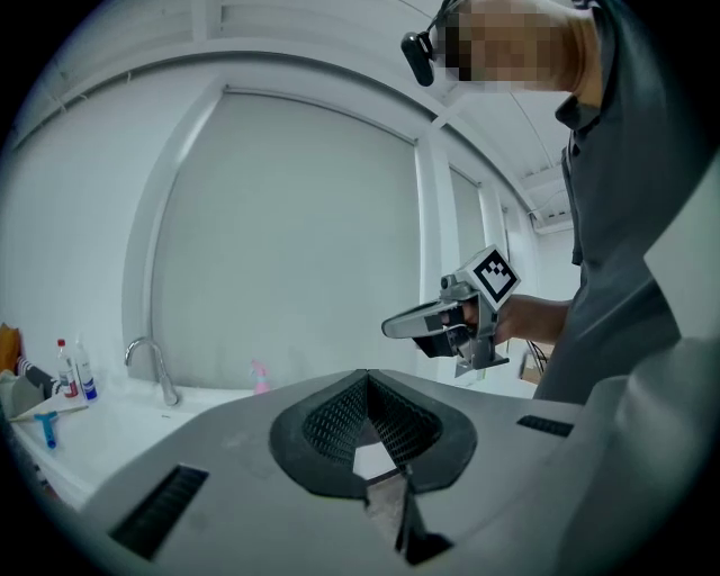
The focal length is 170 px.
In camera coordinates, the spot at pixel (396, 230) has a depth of 107 cm.
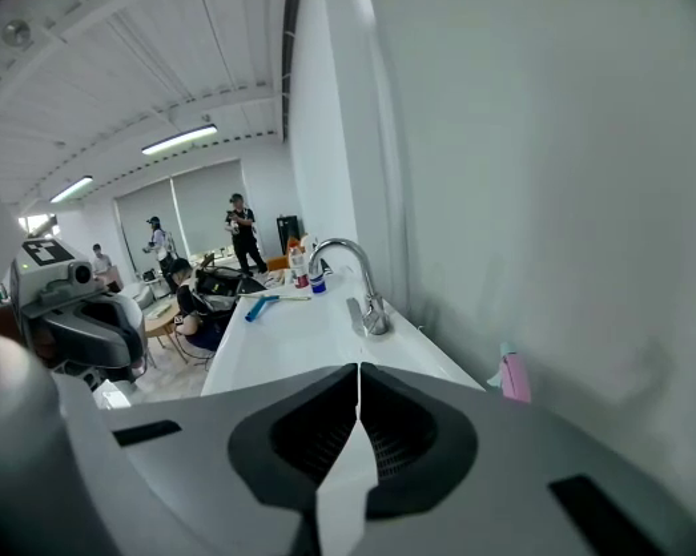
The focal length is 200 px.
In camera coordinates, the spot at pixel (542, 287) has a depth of 29 cm.
